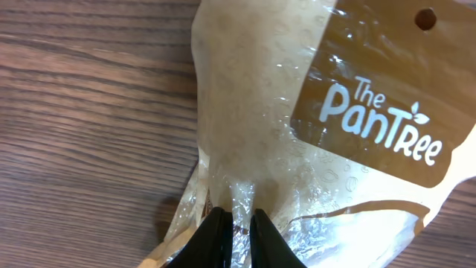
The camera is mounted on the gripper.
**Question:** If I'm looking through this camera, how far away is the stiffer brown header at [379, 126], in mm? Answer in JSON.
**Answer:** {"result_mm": 85}

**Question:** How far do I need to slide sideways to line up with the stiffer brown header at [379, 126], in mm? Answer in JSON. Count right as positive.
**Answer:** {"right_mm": 51}

